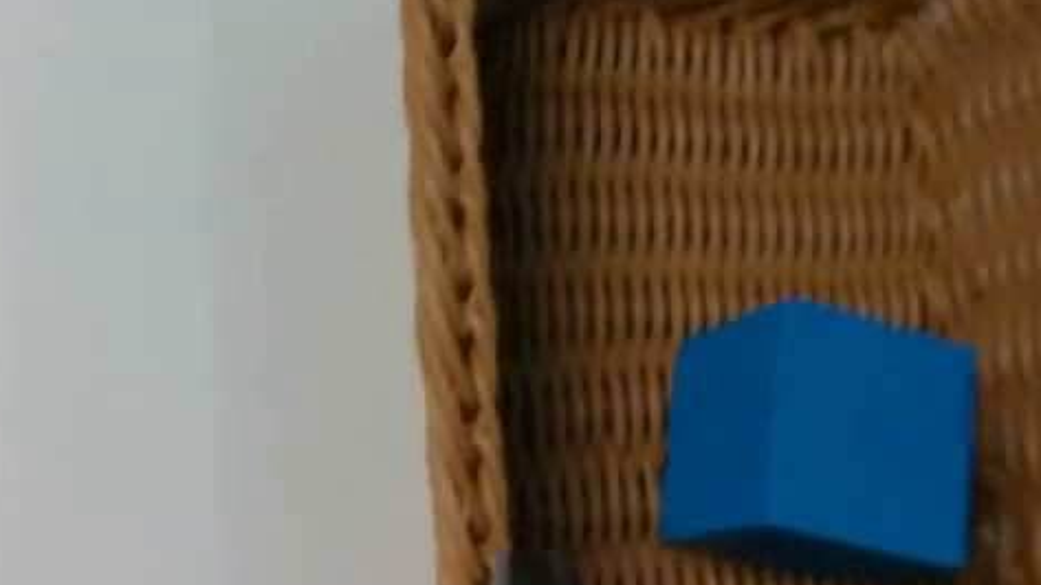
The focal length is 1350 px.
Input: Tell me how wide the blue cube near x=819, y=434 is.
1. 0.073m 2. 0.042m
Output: 1
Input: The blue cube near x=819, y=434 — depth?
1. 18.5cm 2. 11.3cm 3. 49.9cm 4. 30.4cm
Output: 4
